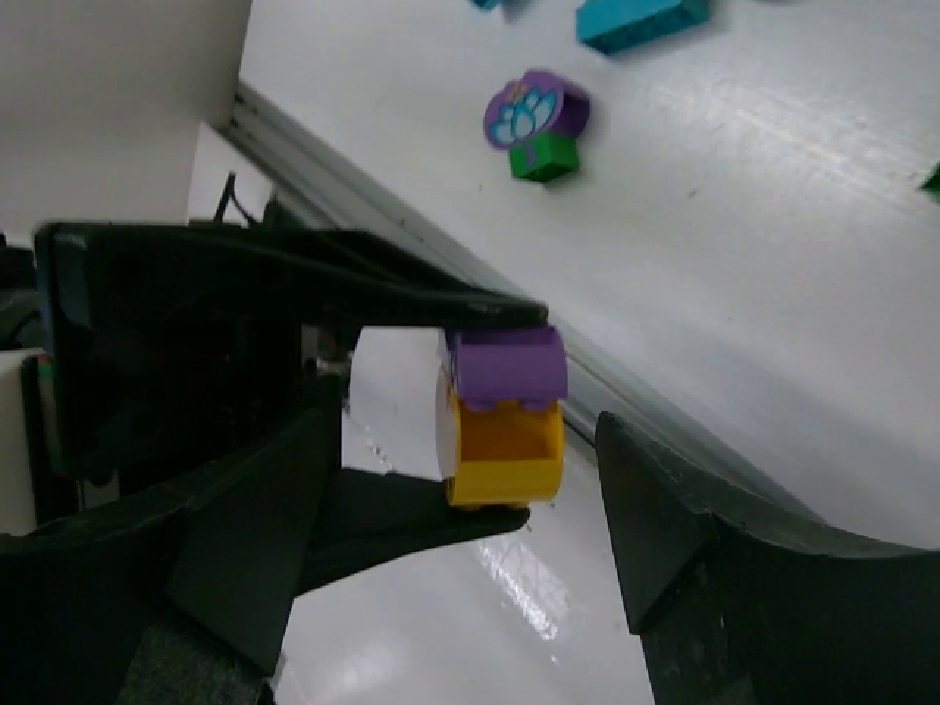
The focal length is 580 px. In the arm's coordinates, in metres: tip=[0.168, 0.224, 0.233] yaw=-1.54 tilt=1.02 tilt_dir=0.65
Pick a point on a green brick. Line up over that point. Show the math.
Green brick: at (544, 157)
Where the gripper would land: (520, 408)
Gap right in the picture ≈ -0.116 m (measured in the arm's xy plane; from this camera angle, the point appears right of the landing spot)
Gap up in the picture ≈ 0.115 m
Picture right, in the arm's axes = (cos(yaw), sin(yaw)) = (cos(-1.54), sin(-1.54)) = (0.031, -1.000)
Picture up, in the arm's axes = (-sin(yaw), cos(yaw)) = (1.000, 0.031)
Move = gap right × picture right + gap up × picture up = -0.116 × (0.031, -1.000) + 0.115 × (1.000, 0.031) = (0.111, 0.120) m
Target = tip + move = (0.168, 0.224) + (0.111, 0.120) = (0.279, 0.344) m
Distance to move = √(0.111² + 0.120²) = 0.163 m
Already lined up (within 0.02 m)? 0.163 ≥ 0.02, so no
